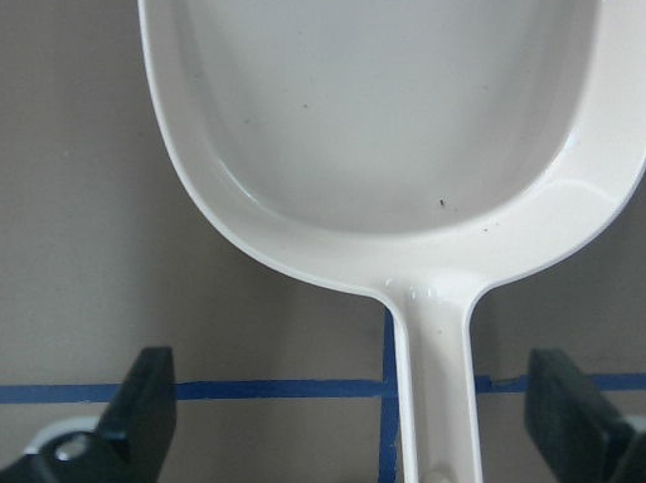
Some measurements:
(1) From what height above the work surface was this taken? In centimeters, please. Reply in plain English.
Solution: It's 30.0 centimeters up.
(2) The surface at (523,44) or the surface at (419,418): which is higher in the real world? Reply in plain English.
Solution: It's the surface at (419,418).
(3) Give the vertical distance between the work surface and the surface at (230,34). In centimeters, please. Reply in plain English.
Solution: It's 1.7 centimeters up.
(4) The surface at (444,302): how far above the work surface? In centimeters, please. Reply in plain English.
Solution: It's 5.8 centimeters up.
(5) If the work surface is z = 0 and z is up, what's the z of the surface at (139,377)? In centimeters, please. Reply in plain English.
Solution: Its height is 17.6 centimeters.
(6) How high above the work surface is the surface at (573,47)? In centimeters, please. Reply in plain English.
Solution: It's 2.1 centimeters up.
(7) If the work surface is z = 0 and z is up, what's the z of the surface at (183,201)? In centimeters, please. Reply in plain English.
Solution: Its height is 0.0 centimeters.
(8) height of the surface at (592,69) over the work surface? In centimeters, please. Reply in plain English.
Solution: It's 2.4 centimeters up.
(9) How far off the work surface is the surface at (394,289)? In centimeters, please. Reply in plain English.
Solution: It's 5.0 centimeters up.
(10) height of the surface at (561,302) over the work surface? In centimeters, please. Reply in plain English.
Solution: Its height is 0.0 centimeters.
